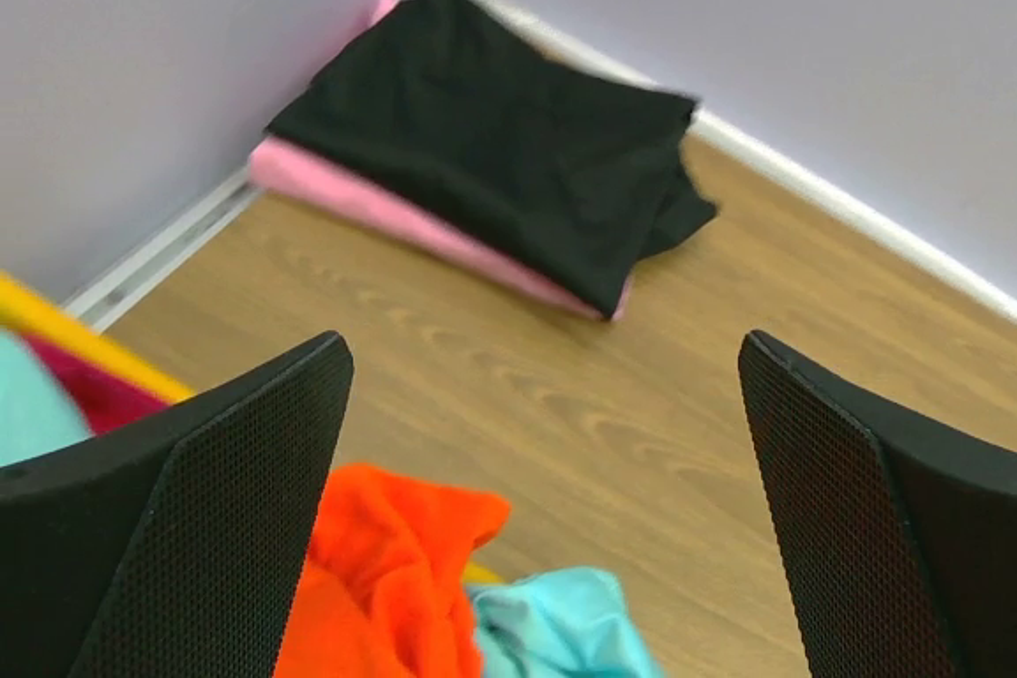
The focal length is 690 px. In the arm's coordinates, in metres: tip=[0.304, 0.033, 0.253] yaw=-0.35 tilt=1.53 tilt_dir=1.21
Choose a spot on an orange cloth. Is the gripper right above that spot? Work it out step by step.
Orange cloth: at (382, 608)
Spot straight below the gripper: (425, 540)
Gap right in the image: about -0.013 m
Gap up in the image: about -0.026 m
Image right, in the arm's axes = (cos(yaw), sin(yaw)) = (cos(-0.35), sin(-0.35)) = (0.939, -0.343)
Image up, in the arm's axes = (-sin(yaw), cos(yaw)) = (0.343, 0.939)
Move = gap right * image right + gap up * image up = -0.013 * (0.939, -0.343) + (-0.026) * (0.343, 0.939) = (-0.021, -0.020) m
Target = tip + move = (0.304, 0.033) + (-0.021, -0.020) = (0.283, 0.013) m
Distance to move = sqrt((-0.021)^2 + (-0.020)^2) = 0.029 m
Lined up (within 0.02 m)? 0.029 >= 0.02, so no
